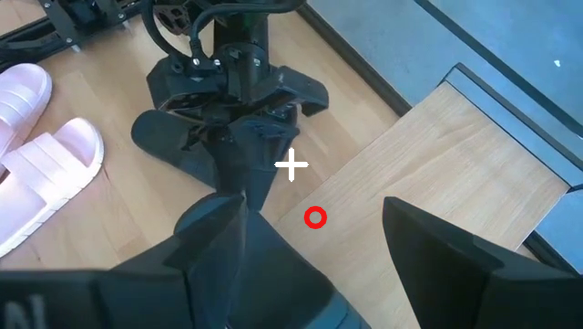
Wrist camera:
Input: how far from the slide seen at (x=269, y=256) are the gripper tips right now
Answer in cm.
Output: 18.7 cm in a straight line.
